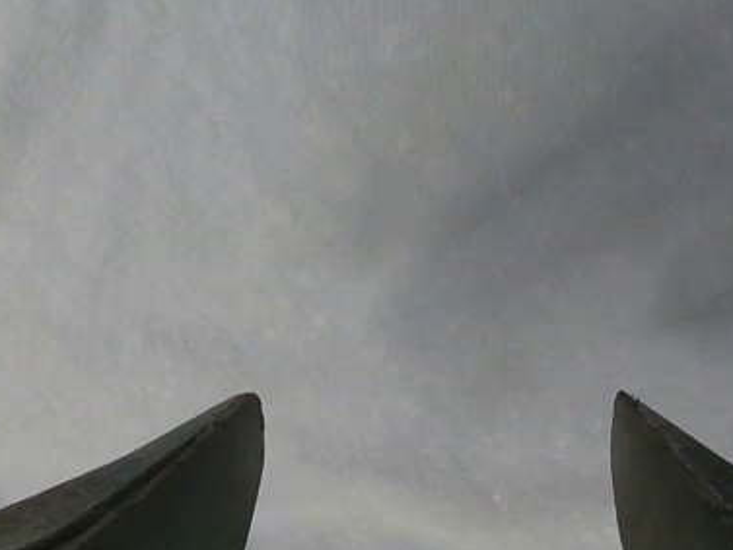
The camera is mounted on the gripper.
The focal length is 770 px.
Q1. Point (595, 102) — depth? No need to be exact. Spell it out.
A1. fifteen centimetres

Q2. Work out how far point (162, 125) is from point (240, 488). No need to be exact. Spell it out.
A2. nine centimetres

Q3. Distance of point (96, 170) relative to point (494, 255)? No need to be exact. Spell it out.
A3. ten centimetres

